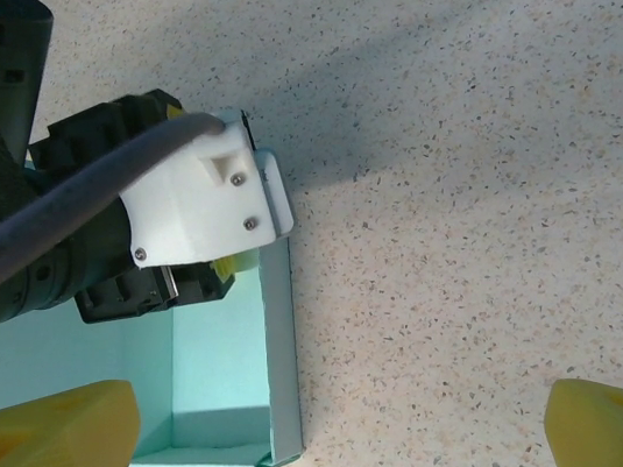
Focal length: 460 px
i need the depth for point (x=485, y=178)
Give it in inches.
Around 9.7 in.
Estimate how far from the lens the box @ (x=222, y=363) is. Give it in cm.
Around 30.4 cm.
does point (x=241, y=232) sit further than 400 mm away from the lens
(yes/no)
No.
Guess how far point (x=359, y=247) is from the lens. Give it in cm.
Around 27.5 cm.
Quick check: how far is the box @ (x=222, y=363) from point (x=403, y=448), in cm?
Around 12.9 cm.
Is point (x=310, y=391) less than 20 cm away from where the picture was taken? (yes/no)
No.
